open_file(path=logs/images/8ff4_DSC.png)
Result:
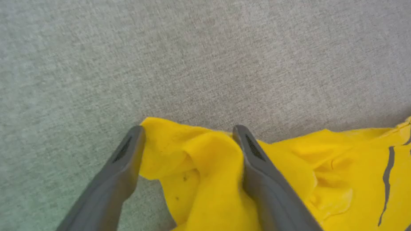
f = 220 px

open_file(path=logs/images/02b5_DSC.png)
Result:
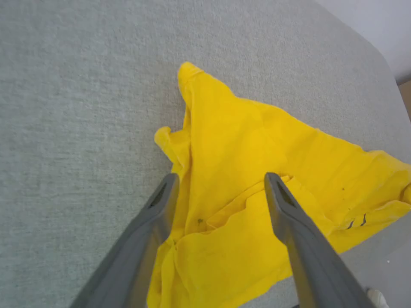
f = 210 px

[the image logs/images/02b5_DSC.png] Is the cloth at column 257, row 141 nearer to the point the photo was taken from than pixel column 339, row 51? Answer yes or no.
Yes.

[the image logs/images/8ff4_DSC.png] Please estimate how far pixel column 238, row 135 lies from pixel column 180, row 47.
About 5.4cm, straight-line.

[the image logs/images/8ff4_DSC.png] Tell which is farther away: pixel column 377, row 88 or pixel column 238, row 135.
Pixel column 377, row 88 lies farther out.

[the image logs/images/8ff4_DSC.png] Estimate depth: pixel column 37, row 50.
9.0cm from the camera.

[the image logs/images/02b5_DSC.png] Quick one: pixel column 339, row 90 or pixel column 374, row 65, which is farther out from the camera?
My answer is pixel column 374, row 65.

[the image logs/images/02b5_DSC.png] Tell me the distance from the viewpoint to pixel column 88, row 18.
I'd estimate 15.1cm.

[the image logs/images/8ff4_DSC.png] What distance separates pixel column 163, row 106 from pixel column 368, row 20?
My estimate is 17.2cm.

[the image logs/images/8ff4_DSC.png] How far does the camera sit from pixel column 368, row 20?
It's roughly 16.5cm from the lens.

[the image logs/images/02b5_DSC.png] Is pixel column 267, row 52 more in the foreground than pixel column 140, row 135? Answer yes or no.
No.

